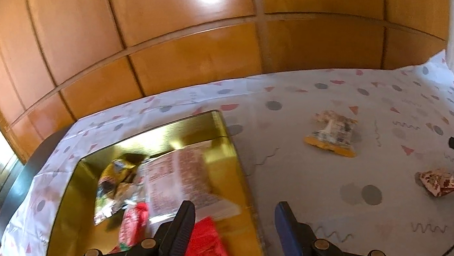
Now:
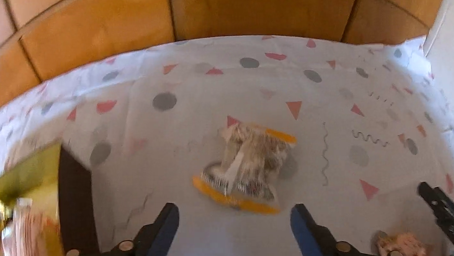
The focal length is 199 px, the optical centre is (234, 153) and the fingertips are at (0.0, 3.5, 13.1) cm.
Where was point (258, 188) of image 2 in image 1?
[343, 137]
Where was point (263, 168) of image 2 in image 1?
[344, 128]
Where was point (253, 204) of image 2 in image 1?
[342, 148]
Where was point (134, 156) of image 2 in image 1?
[262, 130]
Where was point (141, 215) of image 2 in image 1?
[273, 158]
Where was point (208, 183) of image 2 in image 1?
[315, 137]
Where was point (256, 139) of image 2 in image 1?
[337, 116]
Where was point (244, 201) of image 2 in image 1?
[336, 146]
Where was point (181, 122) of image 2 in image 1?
[288, 115]
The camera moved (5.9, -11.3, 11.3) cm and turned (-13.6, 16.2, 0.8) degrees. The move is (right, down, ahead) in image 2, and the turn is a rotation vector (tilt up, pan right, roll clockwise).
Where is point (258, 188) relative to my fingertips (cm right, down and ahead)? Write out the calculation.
In image 1: (343, 137)
Lens distortion: significant, but it mostly cancels in the depth
Corrected for the turn = (343, 137) rotated by (13.6, -16.2, -0.8) degrees = (281, 91)
Shift in y = 91 - 188 = -97 px
Pixels from centre = 91 - 153 = -62 px
Depth = (focal length · move down - pixels from centre · move ahead) / shift = (199 · (-11.3) - (-62) · 11.3) / (-97) = (-2248.7 - (-700.6)) / (-97) = -1548.1 / (-97) = 16.0 cm
Right of the camera = (x - centre x) · depth / focal length = (258 - 234) · 16.0 / 199 = 1.9 cm
Down from the camera = (y - centre y) · depth / focal length = (188 - 153) · 16.0 / 199 = 2.8 cm
Offset = (right, down, depth) - fingertips = (1.9, 2.8, 16.0) - (0.0, 3.5, 13.1) = (1.9, -0.7, 2.9) cm
Between the fingers? no
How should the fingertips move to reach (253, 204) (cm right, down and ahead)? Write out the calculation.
In image 1: (342, 148)
Lens distortion: significant, but it mostly cancels in the depth
Corrected for the turn = (342, 148) rotated by (13.6, -16.2, -0.8) degrees = (279, 101)
Shift in y = 101 - 204 = -103 px
Pixels from centre = 101 - 153 = -52 px
Depth = (focal length · move down - pixels from centre · move ahead) / shift = (199 · (-11.3) - (-52) · 11.3) / (-103) = (-2248.7 - (-587.6)) / (-103) = -1661.1 / (-103) = 16.1 cm
Right of the camera ≈ 1.6 cm
Down from the camera ≈ 4.3 cm
Offset = (right, down, depth) - fingertips = (1.6, 4.3, 16.1) - (0.0, 3.5, 13.1) = (1.6, 0.8, 3.0) cm
Between the fingers? no
